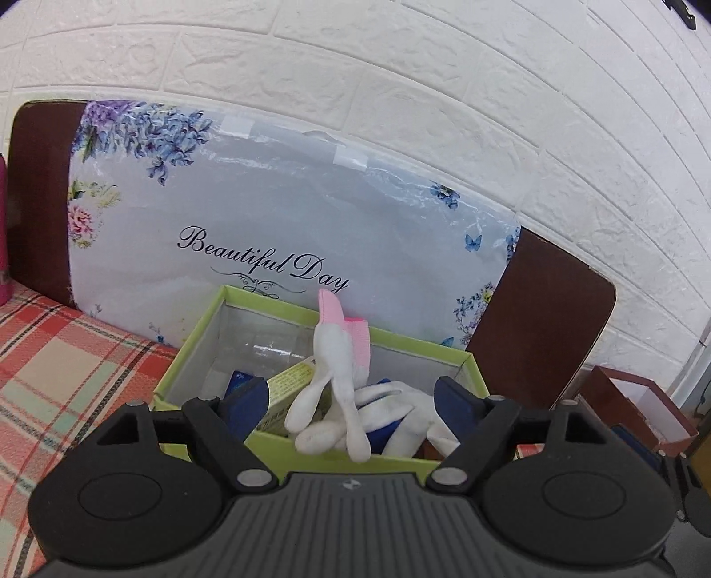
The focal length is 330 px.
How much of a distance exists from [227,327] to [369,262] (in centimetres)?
15.9

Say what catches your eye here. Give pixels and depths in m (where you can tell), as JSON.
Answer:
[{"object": "yellow-green carton", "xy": [289, 383], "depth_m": 0.237}, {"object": "pink bottle", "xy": [3, 231]}, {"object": "red-brown open box", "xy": [640, 400]}, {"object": "lime-green open box", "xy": [191, 343], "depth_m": 0.231}]

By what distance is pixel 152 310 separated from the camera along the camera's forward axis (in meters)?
0.32

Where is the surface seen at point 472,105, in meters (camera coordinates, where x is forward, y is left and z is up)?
(0.266, -0.119, 0.191)

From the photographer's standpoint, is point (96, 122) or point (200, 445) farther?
point (96, 122)

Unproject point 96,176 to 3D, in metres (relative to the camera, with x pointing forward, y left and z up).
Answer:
(0.246, 0.260, 0.128)

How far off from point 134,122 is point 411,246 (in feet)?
0.98

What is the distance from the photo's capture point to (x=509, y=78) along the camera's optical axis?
0.820 feet

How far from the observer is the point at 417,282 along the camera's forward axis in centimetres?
32.1

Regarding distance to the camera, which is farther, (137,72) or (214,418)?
(137,72)

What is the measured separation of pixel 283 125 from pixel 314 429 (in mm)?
252

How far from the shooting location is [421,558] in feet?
0.13

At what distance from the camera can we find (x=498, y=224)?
11.79 inches

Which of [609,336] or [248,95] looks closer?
[248,95]

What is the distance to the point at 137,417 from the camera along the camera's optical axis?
3.04 inches

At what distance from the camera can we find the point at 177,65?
23.0 centimetres

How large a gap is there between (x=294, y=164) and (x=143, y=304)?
0.23 metres

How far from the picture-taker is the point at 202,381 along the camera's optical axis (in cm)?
27.9
